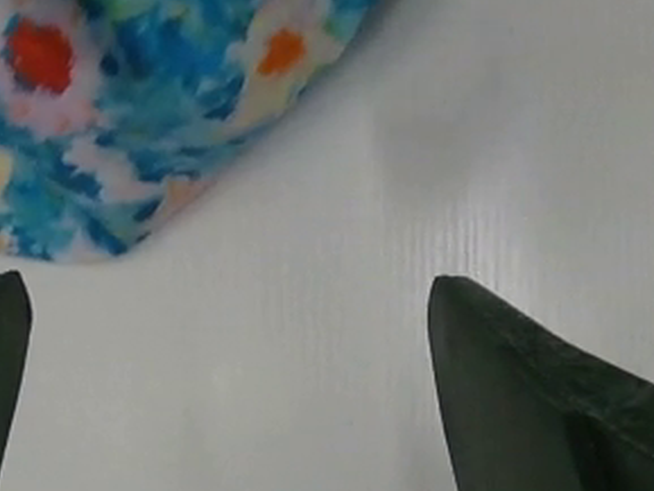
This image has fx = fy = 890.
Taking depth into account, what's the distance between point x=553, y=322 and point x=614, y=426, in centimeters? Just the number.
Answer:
20.1
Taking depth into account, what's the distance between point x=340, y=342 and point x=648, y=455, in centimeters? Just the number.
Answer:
23.0
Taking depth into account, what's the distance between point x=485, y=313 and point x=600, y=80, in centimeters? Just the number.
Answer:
16.2
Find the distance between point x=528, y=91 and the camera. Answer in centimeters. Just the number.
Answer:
26.8
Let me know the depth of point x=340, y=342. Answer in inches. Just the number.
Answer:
12.0
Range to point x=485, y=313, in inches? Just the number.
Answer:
4.8
